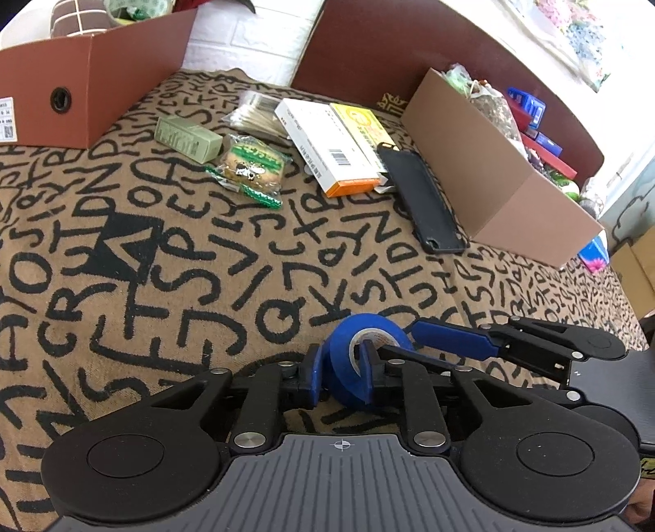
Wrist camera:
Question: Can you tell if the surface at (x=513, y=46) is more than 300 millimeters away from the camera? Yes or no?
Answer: Yes.

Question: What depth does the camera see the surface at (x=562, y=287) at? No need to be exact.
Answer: 401 millimeters.

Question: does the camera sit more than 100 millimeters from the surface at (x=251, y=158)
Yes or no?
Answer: Yes.

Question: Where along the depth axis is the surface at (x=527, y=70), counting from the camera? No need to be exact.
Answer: 422 millimeters.

